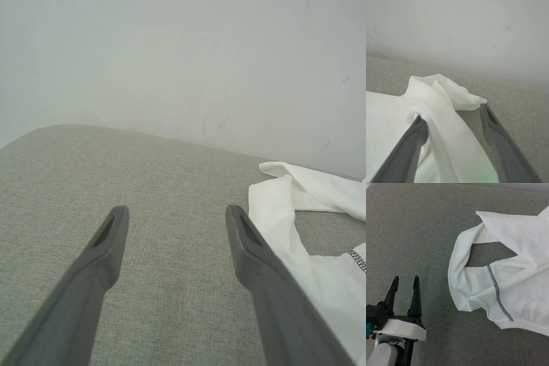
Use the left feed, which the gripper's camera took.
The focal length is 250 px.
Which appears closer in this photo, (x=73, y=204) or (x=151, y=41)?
(x=73, y=204)

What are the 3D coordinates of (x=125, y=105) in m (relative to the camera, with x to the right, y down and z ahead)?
(-0.128, -0.171, 0.556)

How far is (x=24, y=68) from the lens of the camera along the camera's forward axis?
53.6cm

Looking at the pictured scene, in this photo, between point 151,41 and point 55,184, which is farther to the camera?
point 151,41

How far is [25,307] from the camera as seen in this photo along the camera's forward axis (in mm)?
172

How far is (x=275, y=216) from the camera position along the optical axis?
0.23 metres

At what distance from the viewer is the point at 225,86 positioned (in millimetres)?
498

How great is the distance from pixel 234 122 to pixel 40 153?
375 millimetres

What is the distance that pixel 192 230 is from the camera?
0.24 m

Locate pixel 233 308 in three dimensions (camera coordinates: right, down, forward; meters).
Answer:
(0.036, 0.091, 0.183)

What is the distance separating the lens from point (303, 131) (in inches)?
20.75

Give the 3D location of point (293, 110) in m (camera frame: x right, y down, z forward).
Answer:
(0.224, -0.148, 0.504)

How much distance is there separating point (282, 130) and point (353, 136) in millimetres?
148

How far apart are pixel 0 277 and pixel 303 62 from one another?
532mm

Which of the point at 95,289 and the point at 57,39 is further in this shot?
the point at 57,39

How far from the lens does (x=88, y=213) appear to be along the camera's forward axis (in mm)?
248

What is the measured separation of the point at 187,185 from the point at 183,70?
0.973 ft

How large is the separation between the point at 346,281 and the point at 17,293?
25.5cm

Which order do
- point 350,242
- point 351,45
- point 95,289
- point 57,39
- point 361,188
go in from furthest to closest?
point 57,39
point 351,45
point 361,188
point 350,242
point 95,289

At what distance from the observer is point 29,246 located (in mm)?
212

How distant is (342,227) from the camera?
268 millimetres

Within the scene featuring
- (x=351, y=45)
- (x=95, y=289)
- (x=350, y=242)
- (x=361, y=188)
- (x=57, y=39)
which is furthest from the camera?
(x=57, y=39)

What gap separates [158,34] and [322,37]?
0.29 metres
